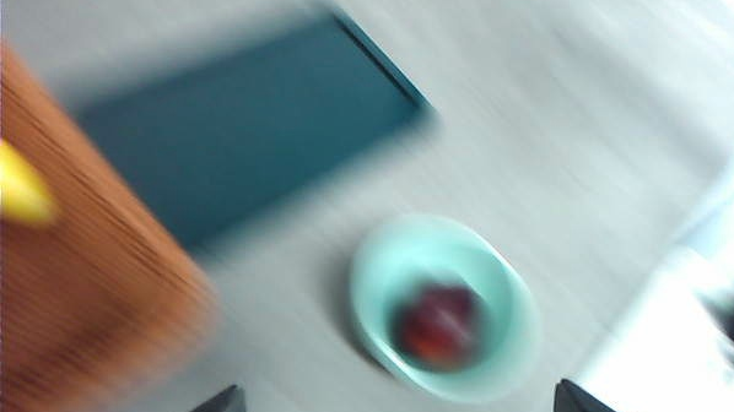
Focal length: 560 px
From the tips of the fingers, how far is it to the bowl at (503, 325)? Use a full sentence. Distance from the claw tips to the bowl at (503, 325) is estimated at 0.287 m.
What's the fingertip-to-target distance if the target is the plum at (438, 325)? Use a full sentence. Distance from the claw tips to the plum at (438, 325) is estimated at 0.242 m.
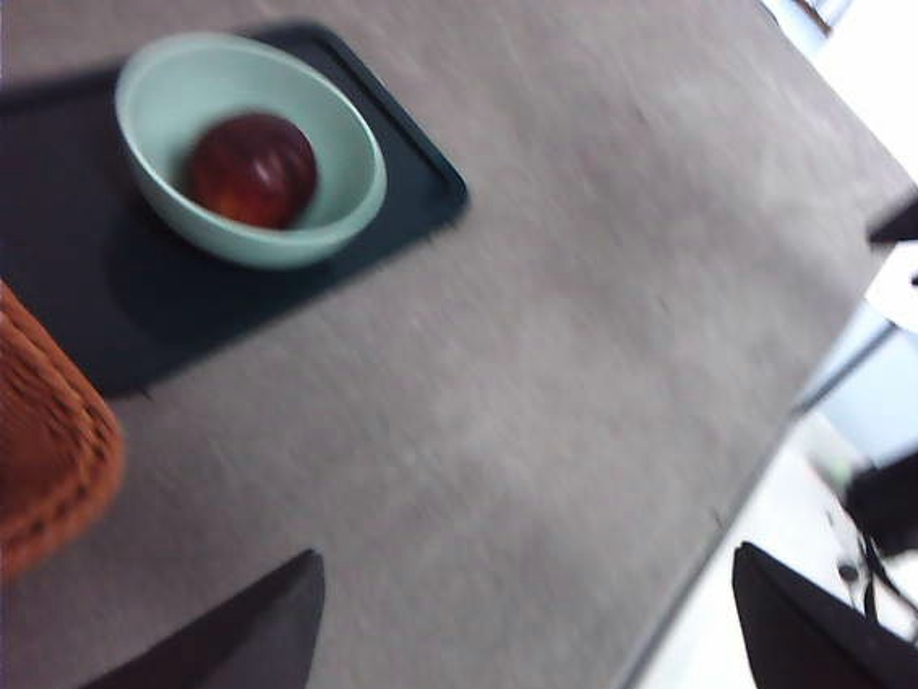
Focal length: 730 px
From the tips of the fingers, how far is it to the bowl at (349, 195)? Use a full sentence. Distance from the claw tips to the bowl is estimated at 0.315 m.
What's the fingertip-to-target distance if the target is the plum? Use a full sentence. Distance from the claw tips to the plum is estimated at 0.296 m.
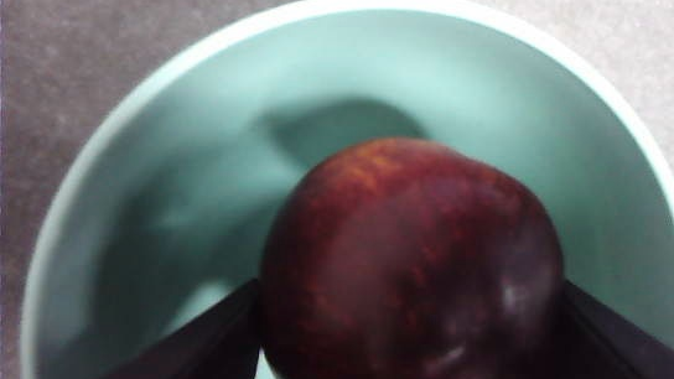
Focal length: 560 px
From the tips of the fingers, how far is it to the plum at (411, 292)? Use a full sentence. Distance from the claw tips to the plum at (411, 292) is estimated at 0.036 m.
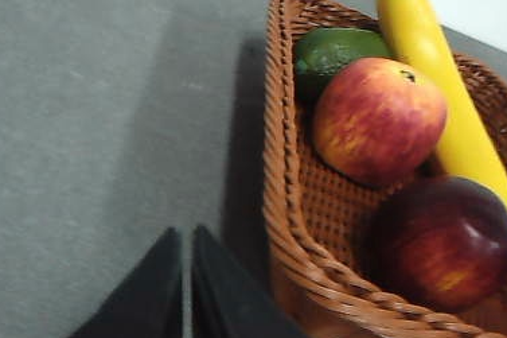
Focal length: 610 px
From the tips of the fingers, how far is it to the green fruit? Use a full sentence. Distance from the claw tips to the green fruit is estimated at 0.290 m.
